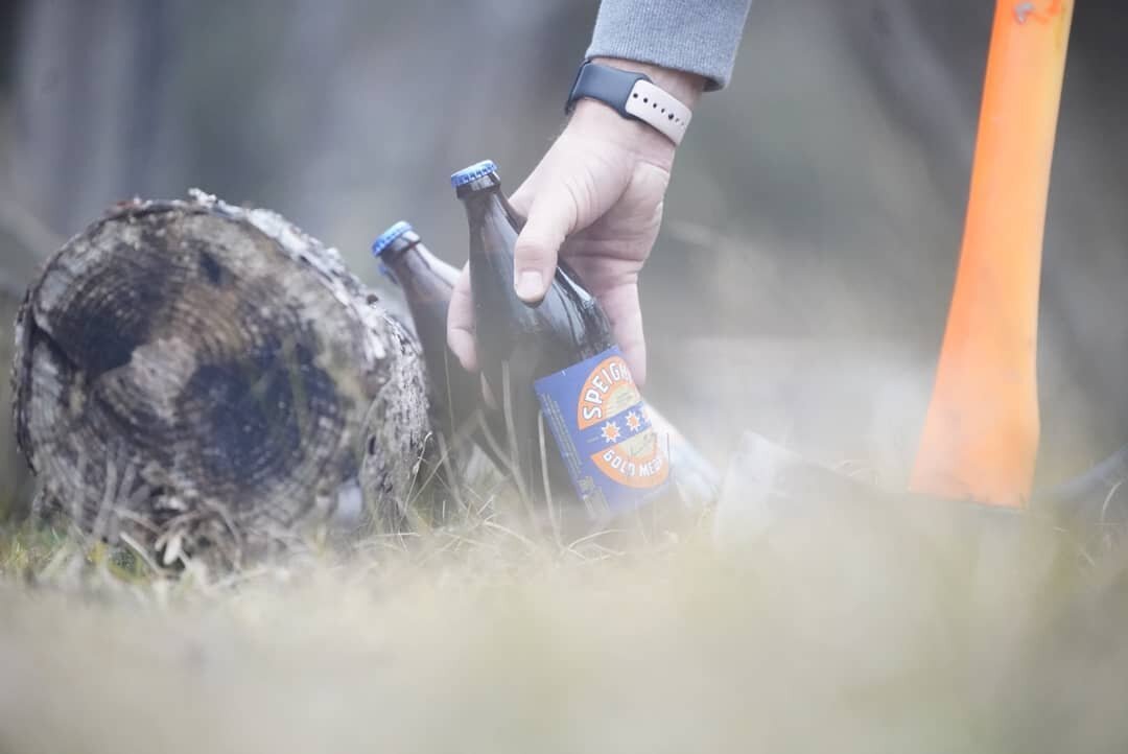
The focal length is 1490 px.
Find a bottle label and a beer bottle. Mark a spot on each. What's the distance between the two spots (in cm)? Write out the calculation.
Bottle label: pixel (604, 431), depth ≈ 85.7 cm
Beer bottle: pixel (556, 370), depth ≈ 91.4 cm
Offset across the image ≈ 4.5 cm
Depth offset = 91.4 − 85.7 = 5.7 cm
Distance = √(offset across the image² + depth offset²) = √(4.5² + 5.7²) = 7.3 cm
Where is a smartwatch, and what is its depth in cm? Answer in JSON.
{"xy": [631, 98], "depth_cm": 92.6}
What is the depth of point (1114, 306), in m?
1.07
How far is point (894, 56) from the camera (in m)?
1.13
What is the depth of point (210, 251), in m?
0.77
